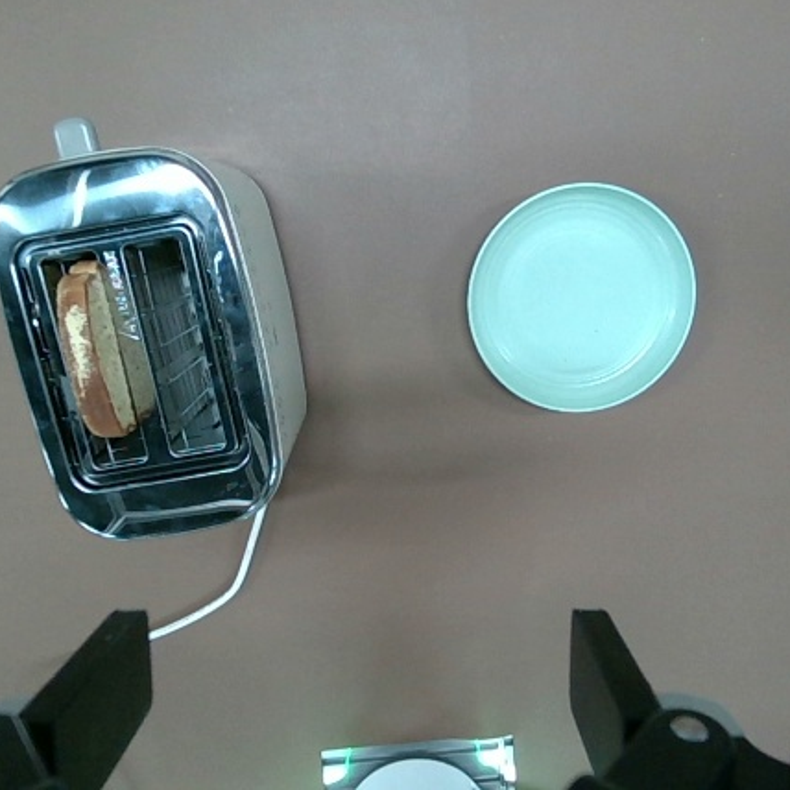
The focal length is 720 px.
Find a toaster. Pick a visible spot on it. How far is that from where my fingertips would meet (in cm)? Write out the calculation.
Where the fingertips would meet: pixel (363, 625), depth ≈ 16.4 cm
Toaster: pixel (178, 231), depth ≈ 43.5 cm
Ahead = object depth - fingertip depth = 43.5 - 16.4 = 27.1 cm
Right of the fingertips ≈ -13.0 cm
Down from the fingertips ≈ -13.7 cm
Straight-line distance = sqrt(ahead^2 + right^2 + down^2) = sqrt(27.1^2 + (-13.0)^2 + (-13.7)^2) = 33.0 cm
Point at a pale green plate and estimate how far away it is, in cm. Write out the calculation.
Location: (580, 287)
Edge pixels: (581, 183), (581, 410)
Size in the image = 410 - 183 = 227 px
True size ≈ 19.8 cm
Depth = focal length * true size / size in the image = 720 * 19.8 / 227 = 62.8 cm
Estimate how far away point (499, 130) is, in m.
0.604
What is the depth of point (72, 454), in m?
0.460
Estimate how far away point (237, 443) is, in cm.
46.4
